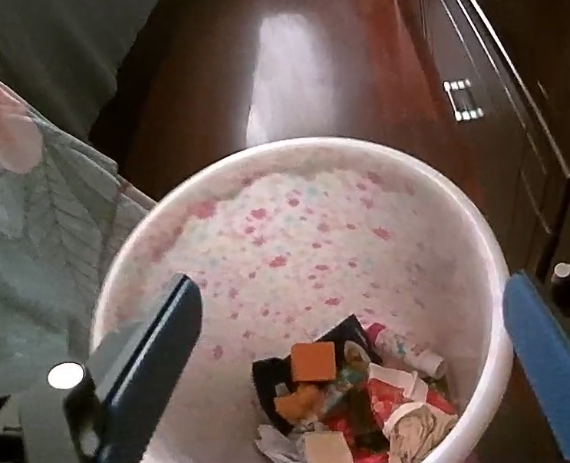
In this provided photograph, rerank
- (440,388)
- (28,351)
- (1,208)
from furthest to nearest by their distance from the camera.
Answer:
(440,388), (1,208), (28,351)

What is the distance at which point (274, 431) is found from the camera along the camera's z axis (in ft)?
1.308

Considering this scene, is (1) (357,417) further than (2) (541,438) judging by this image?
No

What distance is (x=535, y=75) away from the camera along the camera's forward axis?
35.8 centimetres

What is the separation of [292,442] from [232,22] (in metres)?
1.259

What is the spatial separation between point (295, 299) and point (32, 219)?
0.755ft

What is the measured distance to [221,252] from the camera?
0.334 metres

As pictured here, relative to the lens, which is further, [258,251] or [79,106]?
[79,106]

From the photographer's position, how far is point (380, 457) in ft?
1.150

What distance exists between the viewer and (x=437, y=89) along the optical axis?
93.5 cm

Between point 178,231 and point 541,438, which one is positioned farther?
point 541,438

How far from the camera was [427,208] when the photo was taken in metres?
0.258

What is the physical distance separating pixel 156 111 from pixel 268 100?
0.305 meters

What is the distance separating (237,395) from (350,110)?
0.732 meters

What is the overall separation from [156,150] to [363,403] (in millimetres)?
833

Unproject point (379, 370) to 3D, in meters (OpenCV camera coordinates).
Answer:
(0.078, 0.122, 0.393)

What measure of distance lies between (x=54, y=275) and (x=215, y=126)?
793mm

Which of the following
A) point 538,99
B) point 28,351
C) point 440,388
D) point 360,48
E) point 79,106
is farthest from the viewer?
point 360,48

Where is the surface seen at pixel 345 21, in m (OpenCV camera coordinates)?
(0.156, -0.568, 1.183)

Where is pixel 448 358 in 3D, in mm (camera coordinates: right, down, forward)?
(136, 113, 380)

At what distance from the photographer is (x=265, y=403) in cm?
41.2

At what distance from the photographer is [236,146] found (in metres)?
1.004

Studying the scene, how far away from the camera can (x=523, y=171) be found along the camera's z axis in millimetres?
386
